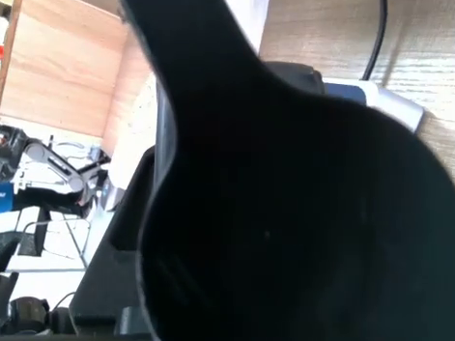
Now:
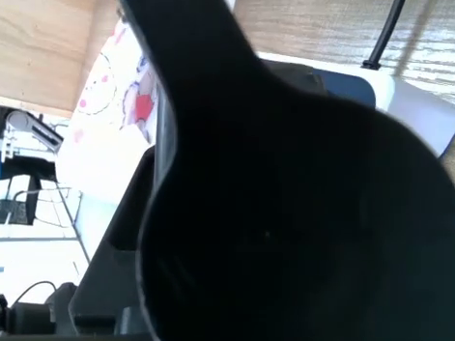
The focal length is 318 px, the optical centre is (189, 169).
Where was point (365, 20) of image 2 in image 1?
[358, 54]
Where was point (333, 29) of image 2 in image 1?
[336, 60]
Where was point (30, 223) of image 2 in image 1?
[38, 254]
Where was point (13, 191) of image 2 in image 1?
[22, 223]
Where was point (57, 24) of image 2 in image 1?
[92, 63]
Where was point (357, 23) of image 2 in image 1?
[353, 56]
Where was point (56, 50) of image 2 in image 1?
[91, 85]
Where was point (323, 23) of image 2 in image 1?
[327, 57]
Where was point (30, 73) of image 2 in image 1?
[68, 105]
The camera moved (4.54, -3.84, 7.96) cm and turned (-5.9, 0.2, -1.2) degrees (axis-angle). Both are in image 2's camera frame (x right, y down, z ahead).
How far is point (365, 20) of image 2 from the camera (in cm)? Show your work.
Match in image 1: (358, 54)
Lens distortion: small
Corrected for the turn = (358, 54) rotated by (5.9, -0.2, 1.2) degrees = (367, 19)
Shift in x = 367 - 365 = 2 px, too small to triangulate
Estimated depth ≈ 20.2 cm
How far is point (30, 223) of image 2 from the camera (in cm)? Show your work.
Match in image 1: (38, 254)
Lens distortion: small
Corrected for the turn = (38, 254) rotated by (5.9, -0.2, 1.2) degrees = (38, 217)
Shift in x = 38 - 30 = 8 px, too small to triangulate
Estimated depth ≈ 292.7 cm
